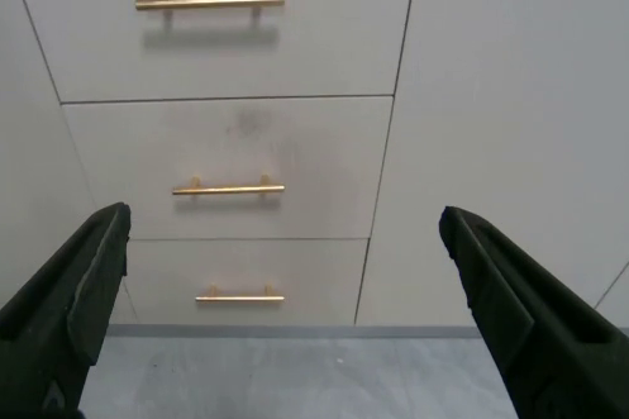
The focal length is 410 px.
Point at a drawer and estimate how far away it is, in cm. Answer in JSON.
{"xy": [311, 46], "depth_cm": 46.8}
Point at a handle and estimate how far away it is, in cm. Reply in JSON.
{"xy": [266, 187], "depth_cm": 58.3}
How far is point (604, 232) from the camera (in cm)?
63.6
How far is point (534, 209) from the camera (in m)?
0.61
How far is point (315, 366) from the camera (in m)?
0.79
